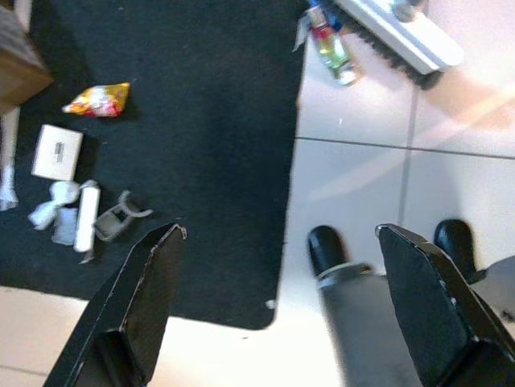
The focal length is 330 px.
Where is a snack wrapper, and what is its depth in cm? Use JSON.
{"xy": [99, 101], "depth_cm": 65.5}
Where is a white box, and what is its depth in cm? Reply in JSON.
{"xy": [58, 149], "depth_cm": 64.7}
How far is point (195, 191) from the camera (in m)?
0.680
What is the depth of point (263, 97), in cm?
67.4
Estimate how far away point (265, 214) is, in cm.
66.9
